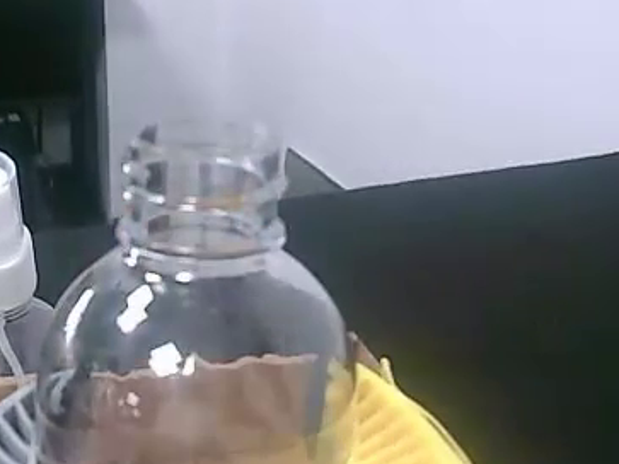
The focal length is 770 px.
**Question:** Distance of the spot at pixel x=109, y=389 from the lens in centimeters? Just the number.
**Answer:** 9.0

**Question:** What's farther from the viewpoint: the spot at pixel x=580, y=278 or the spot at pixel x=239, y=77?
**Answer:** spot at pixel x=239, y=77

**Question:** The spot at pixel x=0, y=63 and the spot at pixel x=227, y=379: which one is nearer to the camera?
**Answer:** spot at pixel x=227, y=379

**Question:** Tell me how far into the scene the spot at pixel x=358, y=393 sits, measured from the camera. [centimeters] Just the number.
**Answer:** 11.2

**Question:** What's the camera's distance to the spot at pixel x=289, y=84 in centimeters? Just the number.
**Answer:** 141.9

